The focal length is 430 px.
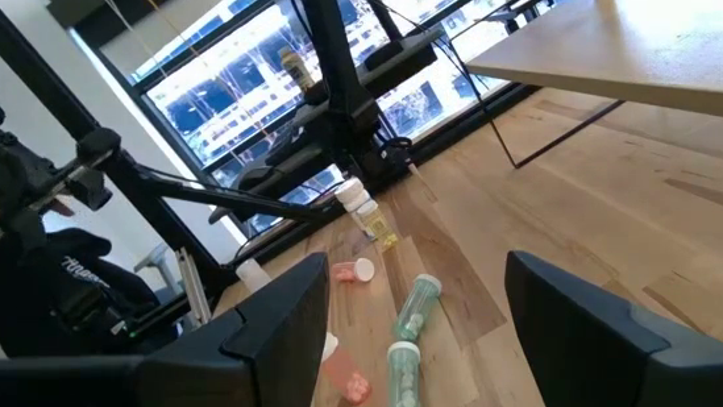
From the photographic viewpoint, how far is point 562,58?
11.58 inches

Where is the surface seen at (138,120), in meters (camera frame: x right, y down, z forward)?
(-1.431, -0.536, 2.792)

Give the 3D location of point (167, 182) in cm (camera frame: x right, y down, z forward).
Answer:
(-32.5, -3.6, 73.1)

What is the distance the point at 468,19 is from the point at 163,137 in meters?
2.403

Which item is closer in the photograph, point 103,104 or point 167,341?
point 167,341

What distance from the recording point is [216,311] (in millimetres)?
706

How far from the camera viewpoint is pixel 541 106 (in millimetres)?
653

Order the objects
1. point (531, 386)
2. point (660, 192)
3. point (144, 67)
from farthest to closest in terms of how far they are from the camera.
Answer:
point (144, 67), point (660, 192), point (531, 386)

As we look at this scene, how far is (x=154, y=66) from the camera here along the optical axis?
2942mm

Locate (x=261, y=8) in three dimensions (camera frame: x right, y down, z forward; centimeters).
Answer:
(-67.9, -133.0, 290.0)

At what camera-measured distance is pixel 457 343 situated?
0.342m

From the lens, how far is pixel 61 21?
2726mm

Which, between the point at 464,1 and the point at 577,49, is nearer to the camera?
the point at 577,49

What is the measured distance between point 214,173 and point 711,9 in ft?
10.728

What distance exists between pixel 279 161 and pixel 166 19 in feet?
7.610

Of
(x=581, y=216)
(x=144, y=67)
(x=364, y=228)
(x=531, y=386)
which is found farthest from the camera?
(x=144, y=67)

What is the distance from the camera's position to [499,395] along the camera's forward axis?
28.2 centimetres

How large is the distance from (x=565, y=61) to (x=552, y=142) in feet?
0.893

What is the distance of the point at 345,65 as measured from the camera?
659 millimetres

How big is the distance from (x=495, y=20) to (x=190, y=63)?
2.065 metres

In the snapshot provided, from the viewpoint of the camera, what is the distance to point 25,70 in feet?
2.076

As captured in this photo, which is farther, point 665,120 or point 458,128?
point 458,128
